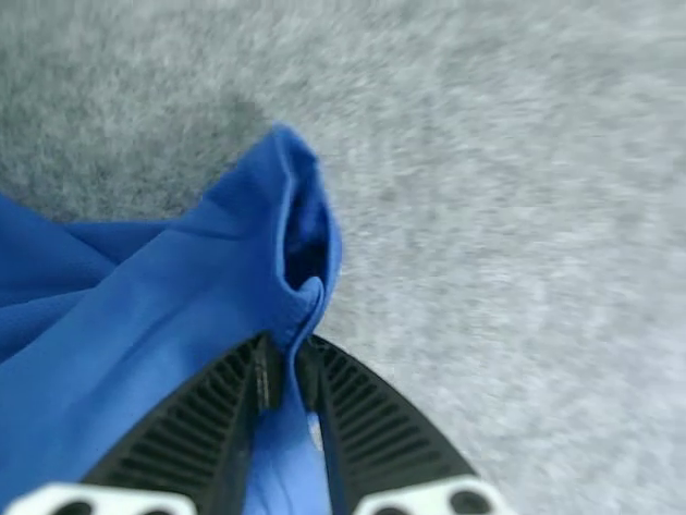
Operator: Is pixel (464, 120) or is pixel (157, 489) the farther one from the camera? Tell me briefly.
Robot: My answer is pixel (464, 120).
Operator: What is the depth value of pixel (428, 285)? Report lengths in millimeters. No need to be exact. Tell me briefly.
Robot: Looks like 187 millimeters.
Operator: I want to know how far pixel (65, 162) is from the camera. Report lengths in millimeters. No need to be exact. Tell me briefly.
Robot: 177 millimeters.
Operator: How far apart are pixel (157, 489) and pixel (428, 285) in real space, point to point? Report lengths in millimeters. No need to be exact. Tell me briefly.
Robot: 127 millimeters
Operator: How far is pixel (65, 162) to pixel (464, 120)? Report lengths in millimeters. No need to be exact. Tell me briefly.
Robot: Close to 145 millimeters.
